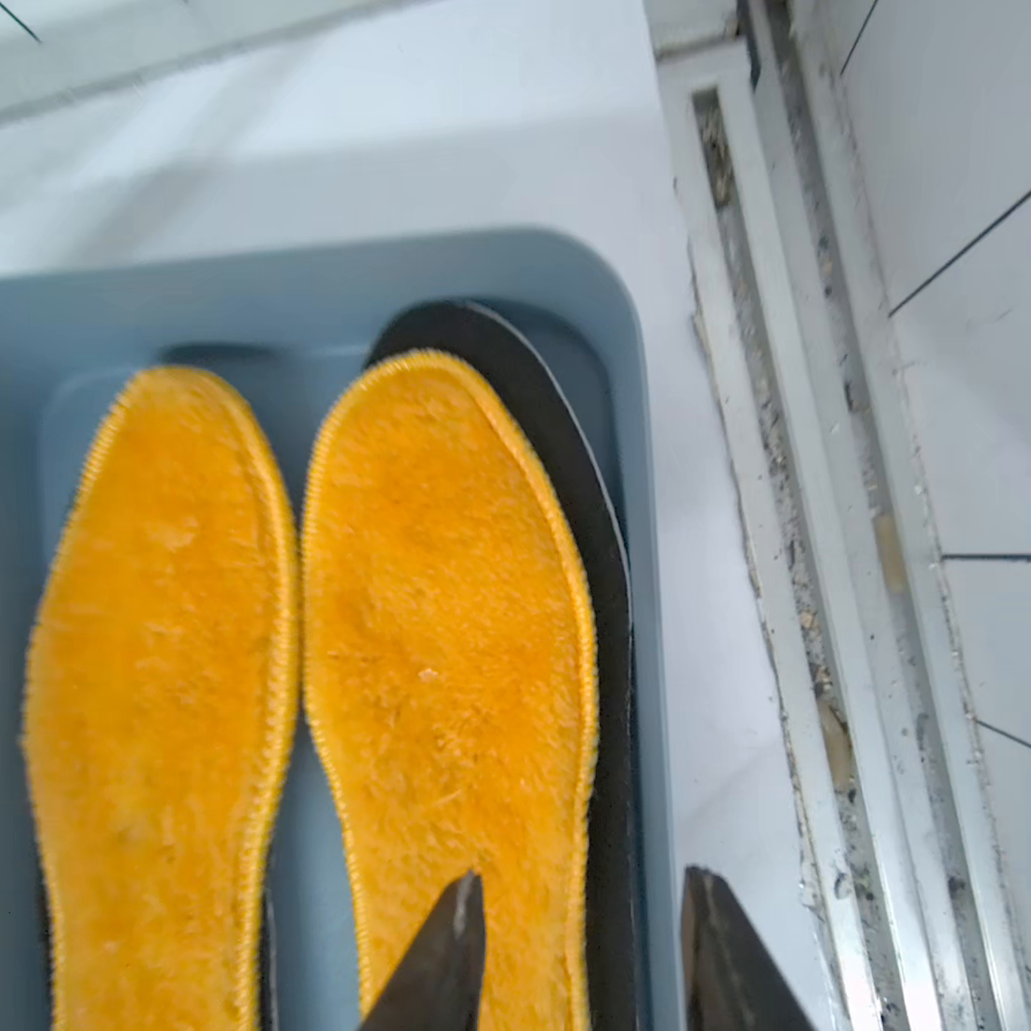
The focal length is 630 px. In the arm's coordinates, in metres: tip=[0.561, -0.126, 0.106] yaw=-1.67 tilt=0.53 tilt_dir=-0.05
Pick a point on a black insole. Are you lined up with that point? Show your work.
Black insole: pixel (588, 461)
Where the gripper would land: (594, 799)
Error right in the image ~ -0.002 m
Error up in the image ~ 0.075 m
Image right, in the arm's axes = (cos(yaw), sin(yaw)) = (cos(-1.67), sin(-1.67)) = (-0.099, -0.995)
Image up, in the arm's axes = (-sin(yaw), cos(yaw)) = (0.995, -0.099)
Move = error right * image right + error up * image up = -0.002 * (-0.099, -0.995) + 0.075 * (0.995, -0.099) = (0.075, -0.005) m
Goal = tip + move = (0.561, -0.126) + (0.075, -0.005) = (0.636, -0.131) m
Distance to move = sqrt(0.075**2 + (-0.005)**2) = 0.075 m
Lined up (within 0.02 m)? 0.075 >= 0.02, so no
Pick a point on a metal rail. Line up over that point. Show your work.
Metal rail: pixel (808, 575)
Where the gripper would land: (594, 799)
Error right in the image ~ 0.063 m
Error up in the image ~ 0.052 m
Image right, in the arm's axes = (cos(yaw), sin(yaw)) = (cos(-1.67), sin(-1.67)) = (-0.099, -0.995)
Image up, in the arm's axes = (-sin(yaw), cos(yaw)) = (0.995, -0.099)
Move = error right * image right + error up * image up = 0.063 * (-0.099, -0.995) + 0.052 * (0.995, -0.099) = (0.046, -0.068) m
Goal = tip + move = (0.561, -0.126) + (0.046, -0.068) = (0.607, -0.194) m
Distance to move = sqrt(0.046**2 + (-0.068)**2) = 0.082 m
Lined up already (within 0.02 m)? 0.082 >= 0.02, so no
